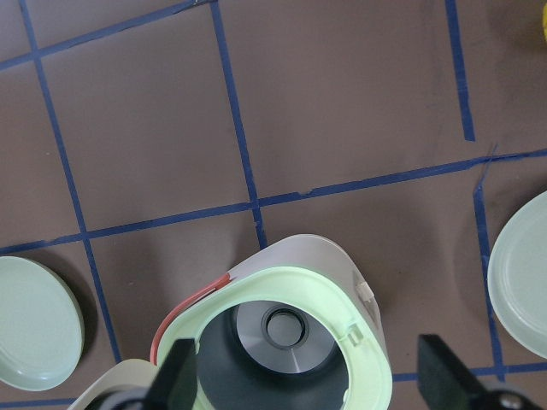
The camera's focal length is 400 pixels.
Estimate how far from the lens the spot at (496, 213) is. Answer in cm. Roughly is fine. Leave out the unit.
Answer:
42
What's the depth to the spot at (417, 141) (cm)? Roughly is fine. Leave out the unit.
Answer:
42
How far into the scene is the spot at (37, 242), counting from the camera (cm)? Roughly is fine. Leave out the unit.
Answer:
54
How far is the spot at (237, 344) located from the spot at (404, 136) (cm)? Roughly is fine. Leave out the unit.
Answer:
29
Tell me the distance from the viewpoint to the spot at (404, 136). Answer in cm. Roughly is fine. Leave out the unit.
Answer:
43
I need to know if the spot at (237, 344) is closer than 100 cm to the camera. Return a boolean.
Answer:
true
